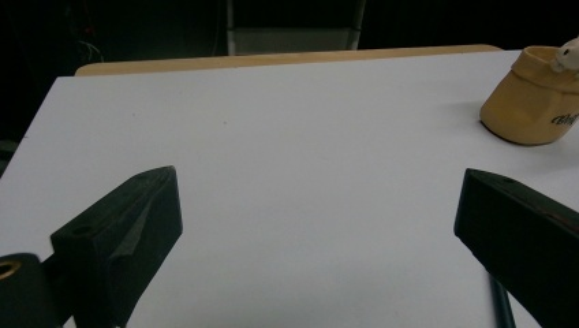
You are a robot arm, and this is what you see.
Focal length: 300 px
The image puts point (247, 261) at a depth of 0.175 m.
The image puts point (463, 276) at a depth of 0.179 m.
The image puts point (197, 263) at a depth of 0.171 m.
The image puts point (299, 198) at a depth of 0.218 m.
The image puts point (178, 246) at a depth of 0.178 m.
